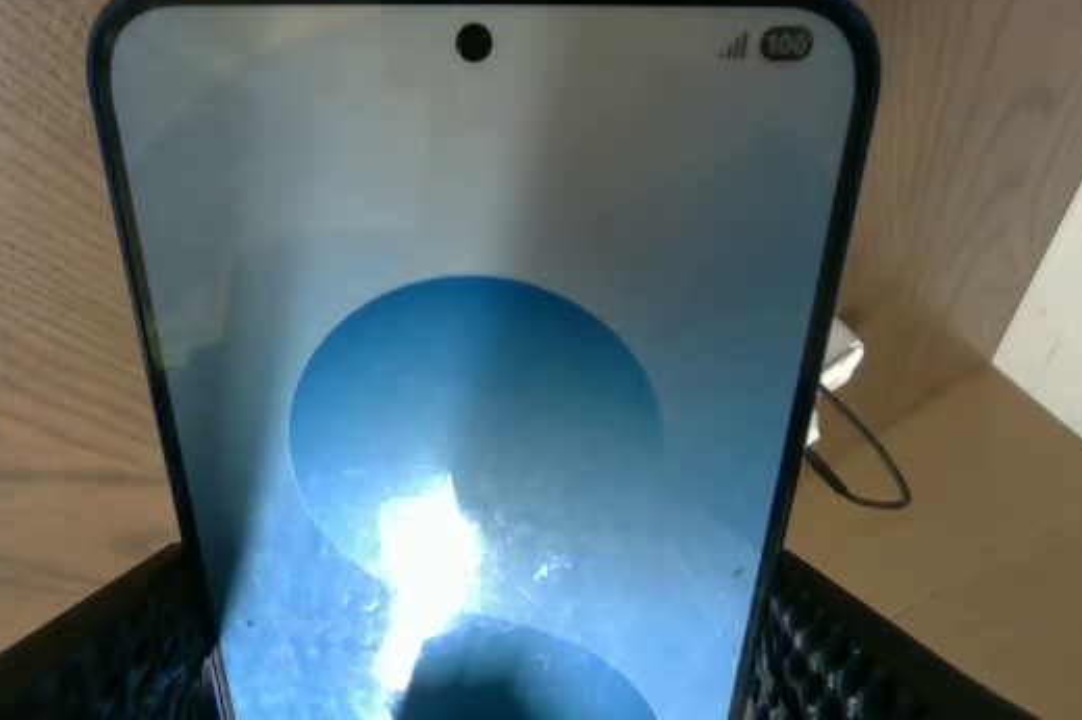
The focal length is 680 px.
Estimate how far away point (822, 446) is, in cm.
74.3
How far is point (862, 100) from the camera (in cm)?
6.2
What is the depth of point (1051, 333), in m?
0.665
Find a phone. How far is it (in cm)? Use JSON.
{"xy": [483, 192], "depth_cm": 6.9}
